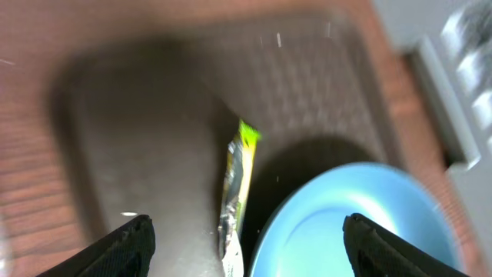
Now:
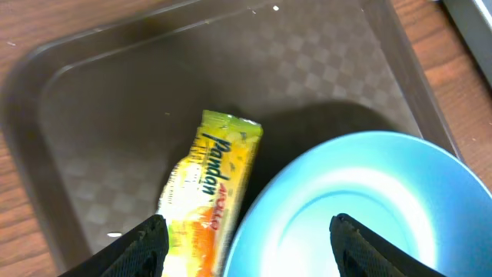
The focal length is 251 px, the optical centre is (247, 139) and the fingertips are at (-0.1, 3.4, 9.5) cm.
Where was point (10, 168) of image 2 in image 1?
[44, 148]
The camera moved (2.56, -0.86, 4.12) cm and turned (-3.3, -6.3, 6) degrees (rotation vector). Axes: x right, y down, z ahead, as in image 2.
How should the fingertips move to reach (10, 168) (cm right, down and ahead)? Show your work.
In image 1: (44, 148)
Lens distortion: small
Without the rotation = (44, 148) rotated by (3.3, 6.3, -6) degrees = (88, 152)
Parallax in x = 88 − 10 = 78 px
Pixels from centre = 88 − 247 = -159 px
Depth = (focal length × move right − pixels from centre × move ahead) ÷ parallax = (251 × 2.56 − (-159) × 4.12) ÷ 78 = (642.56 − (-655.08)) ÷ 78 = 1297.64 ÷ 78 = 16.6 cm
Right of the camera ≈ -15.9 cm
Down from the camera ≈ 2.0 cm
From the fingertips = (right, down, depth) − fingertips = (-15.9, 2.0, 16.6) − (-0.1, 3.4, 9.5) = (-15.8, -1.4, 7.1) cm
Would closing now pinch that exact spot? no
